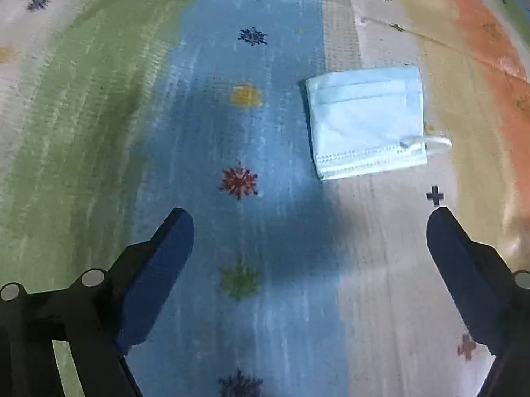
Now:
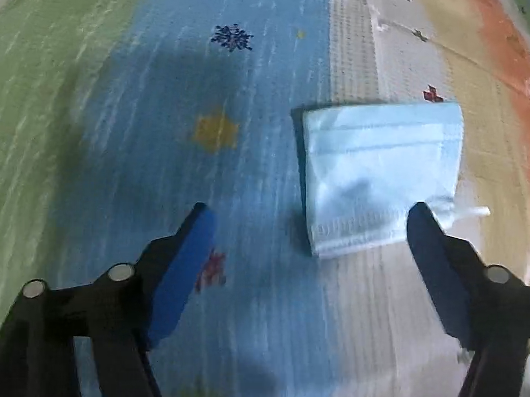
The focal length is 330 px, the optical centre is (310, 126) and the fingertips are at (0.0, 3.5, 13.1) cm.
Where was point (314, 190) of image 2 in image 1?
[316, 130]
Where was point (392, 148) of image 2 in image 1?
[369, 99]
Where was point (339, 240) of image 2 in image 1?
[337, 166]
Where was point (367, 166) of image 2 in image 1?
[353, 112]
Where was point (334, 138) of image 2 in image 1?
[327, 93]
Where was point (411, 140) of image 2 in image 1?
[382, 93]
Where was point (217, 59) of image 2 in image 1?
[243, 51]
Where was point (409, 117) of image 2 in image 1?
[380, 76]
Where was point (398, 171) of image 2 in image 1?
[376, 116]
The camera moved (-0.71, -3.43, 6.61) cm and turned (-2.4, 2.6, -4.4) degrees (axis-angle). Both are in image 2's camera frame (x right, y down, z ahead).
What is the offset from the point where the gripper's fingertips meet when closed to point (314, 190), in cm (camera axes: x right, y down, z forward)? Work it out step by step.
In image 1: (316, 130)
Lens distortion: small
Without the rotation = (316, 130) rotated by (2.4, -2.6, 4.4) degrees = (301, 116)
Shift in y = 116 - 190 = -74 px
Pixels from centre = 116 - 126 = -10 px
Depth = (focal length × move down - pixels from centre × move ahead) / shift = (330 × (-3.43) - (-10) × 6.61) / (-74) = (-1131.9 - (-66.1)) / (-74) = -1065.8 / (-74) = 14.4 cm
Right of the camera = (x - centre x) × depth / focal length = (314 - 310) × 14.4 / 330 = 0.2 cm
Down from the camera = (y - centre y) × depth / focal length = (190 - 126) × 14.4 / 330 = 2.8 cm
From the fingertips = (right, down, depth) - fingertips = (0.2, 2.8, 14.4) - (0.0, 3.5, 13.1) = (0.2, -0.7, 1.3) cm
Between the fingers? maybe
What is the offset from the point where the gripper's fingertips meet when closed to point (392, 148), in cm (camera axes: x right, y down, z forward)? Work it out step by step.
In image 1: (369, 99)
Lens distortion: small
Without the rotation = (369, 99) rotated by (2.4, -2.6, 4.4) degrees = (356, 89)
Shift in y = 89 - 148 = -59 px
Pixels from centre = 89 - 126 = -37 px
Depth = (focal length × move down - pixels from centre × move ahead) / shift = (330 × (-3.43) - (-37) × 6.61) / (-59) = (-1131.9 - (-244.57)) / (-59) = -887.33 / (-59) = 15.0 cm
Right of the camera = (x - centre x) × depth / focal length = (392 - 310) × 15.0 / 330 = 3.7 cm
Down from the camera = (y - centre y) × depth / focal length = (148 - 126) × 15.0 / 330 = 1.0 cm
From the fingertips = (right, down, depth) - fingertips = (3.7, 1.0, 15.0) - (0.0, 3.5, 13.1) = (3.7, -2.5, 1.9) cm
Between the fingers? no
